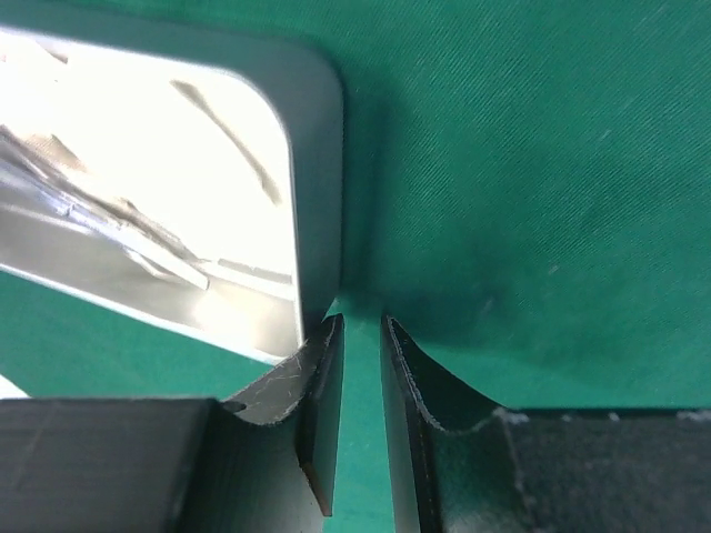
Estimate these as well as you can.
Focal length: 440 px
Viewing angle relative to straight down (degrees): 42
